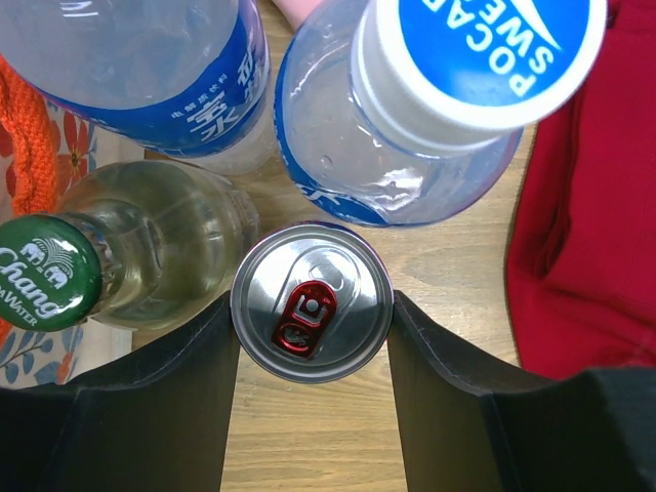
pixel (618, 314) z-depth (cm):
24.8
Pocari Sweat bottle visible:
true
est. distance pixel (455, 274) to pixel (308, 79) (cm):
20.7
